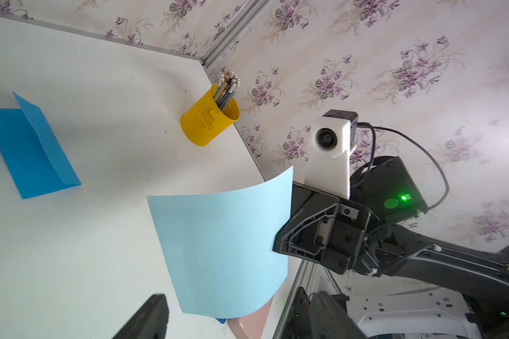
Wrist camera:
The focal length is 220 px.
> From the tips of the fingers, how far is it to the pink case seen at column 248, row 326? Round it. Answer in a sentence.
The distance separating the pink case seen at column 248, row 326 from the fingertips is 38 cm.
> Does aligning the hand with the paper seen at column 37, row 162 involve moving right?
no
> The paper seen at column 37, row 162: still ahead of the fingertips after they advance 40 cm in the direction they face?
no
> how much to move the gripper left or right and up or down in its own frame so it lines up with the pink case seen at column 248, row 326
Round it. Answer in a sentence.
The in-plane displacement from the gripper axis to the pink case seen at column 248, row 326 amounts to 1 cm to the right and 33 cm down.
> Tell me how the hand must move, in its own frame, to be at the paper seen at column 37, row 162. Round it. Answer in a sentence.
In the tool frame, the offset from the fingertips to the paper seen at column 37, row 162 is 27 cm to the left, 3 cm down and 21 cm forward.
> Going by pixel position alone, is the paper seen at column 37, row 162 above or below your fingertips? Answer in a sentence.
In the image, the paper seen at column 37, row 162 is above the fingertips.
